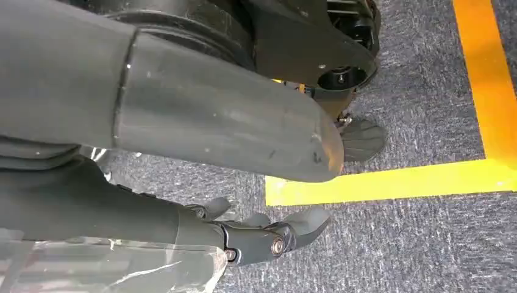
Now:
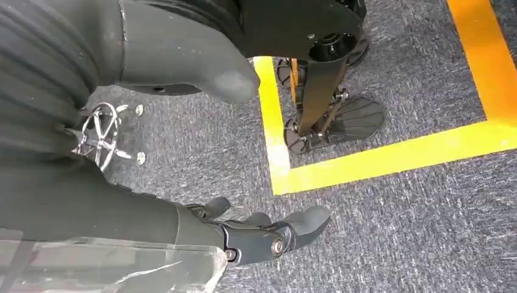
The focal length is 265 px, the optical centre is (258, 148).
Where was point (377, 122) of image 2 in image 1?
[376, 146]
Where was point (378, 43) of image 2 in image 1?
[387, 68]
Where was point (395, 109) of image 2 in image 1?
[397, 136]
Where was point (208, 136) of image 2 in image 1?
hidden
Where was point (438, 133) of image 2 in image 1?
[435, 165]
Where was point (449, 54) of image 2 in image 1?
[455, 88]
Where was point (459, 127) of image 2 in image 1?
[457, 162]
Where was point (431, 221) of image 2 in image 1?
[419, 252]
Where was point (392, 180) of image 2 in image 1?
[385, 206]
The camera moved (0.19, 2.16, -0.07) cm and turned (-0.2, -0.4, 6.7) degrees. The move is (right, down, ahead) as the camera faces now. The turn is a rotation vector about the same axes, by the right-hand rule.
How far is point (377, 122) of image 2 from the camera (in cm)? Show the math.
In image 1: (376, 146)
Lens distortion: small
Corrected for the turn = (376, 146) rotated by (0.2, 0.4, -6.7) degrees = (377, 131)
Disparity in y = 131 - 122 = 9 px, too small to triangulate
Estimated depth ≈ 61.6 cm
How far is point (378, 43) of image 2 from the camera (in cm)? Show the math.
In image 1: (387, 68)
Lens distortion: small
Corrected for the turn = (387, 68) rotated by (0.2, 0.4, -6.7) degrees = (379, 52)
Disparity in y = 52 - 43 = 9 px, too small to triangulate
Estimated depth ≈ 65.0 cm
